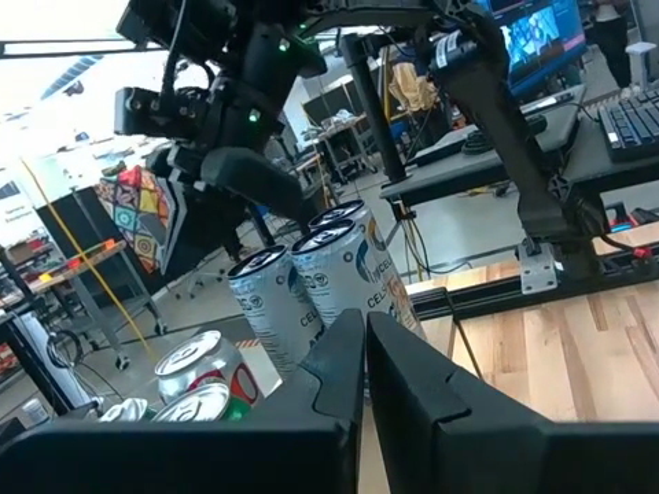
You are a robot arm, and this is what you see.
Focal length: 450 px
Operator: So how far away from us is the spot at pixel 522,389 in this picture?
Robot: 52.9 cm.
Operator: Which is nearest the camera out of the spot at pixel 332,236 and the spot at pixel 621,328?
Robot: The spot at pixel 332,236.
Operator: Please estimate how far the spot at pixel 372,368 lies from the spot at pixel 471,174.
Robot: 100.7 cm.
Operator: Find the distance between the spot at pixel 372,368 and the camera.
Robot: 9.0 cm.
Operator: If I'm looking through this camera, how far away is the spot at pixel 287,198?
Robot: 28.9 cm.
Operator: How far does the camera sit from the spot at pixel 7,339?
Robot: 281.5 cm.
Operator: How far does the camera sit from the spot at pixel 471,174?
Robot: 102.6 cm.
